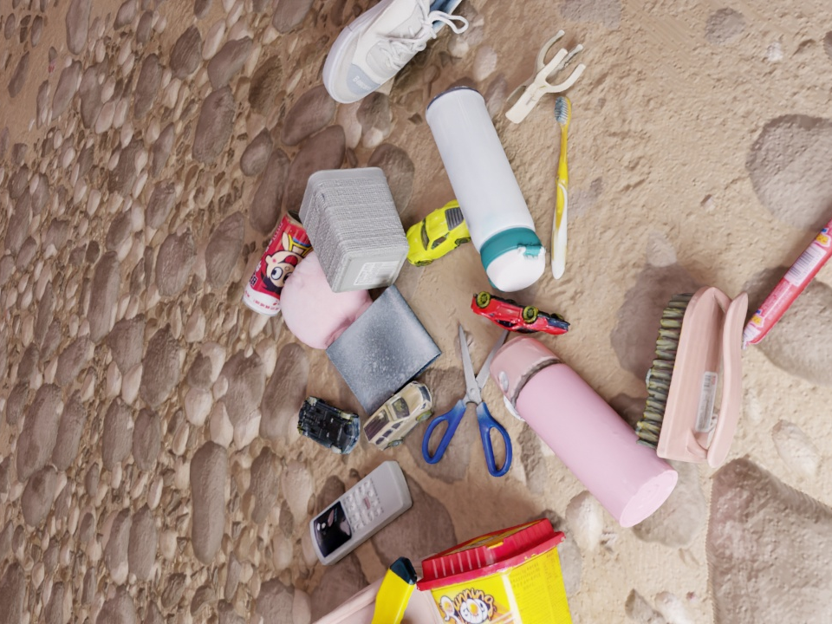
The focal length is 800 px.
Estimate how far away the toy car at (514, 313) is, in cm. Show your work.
Opposite edges: (471, 302), (566, 331)
Physical size parallel to the image plane ≈ 9.8 cm
Size in pixels = √((566 - 471)² + (331 - 302)²) = 99 px
Depth = focal length × physical size / size in pixels = 800 × 9.8 / 99 = 79.2 cm
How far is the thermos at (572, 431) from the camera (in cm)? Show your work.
Opposite edges: (501, 347), (658, 508)
Physical size parallel to the image plane ≈ 20.3 cm
Size in pixels = √((658 - 501)² + (508 - 347)²) = 225 px
Depth = focal length × physical size / size in pixels = 800 × 20.3 / 225 = 72.2 cm
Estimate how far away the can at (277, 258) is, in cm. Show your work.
Opposite edges: (300, 222), (255, 312)
Physical size parallel to the image plane ≈ 12.9 cm
Size in pixels = √((300 - 255)² + (312 - 222)²) = 101 px
Depth = focal length × physical size / size in pixels = 800 × 12.9 / 101 = 102.2 cm
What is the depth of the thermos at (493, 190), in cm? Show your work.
Opposite edges: (446, 90), (525, 287)
Physical size parallel to the image plane ≈ 22.0 cm
Size in pixels = √((525 - 446)² + (287 - 90)²) = 212 px
Depth = focal length × physical size / size in pixels = 800 × 22.0 / 212 = 83.0 cm
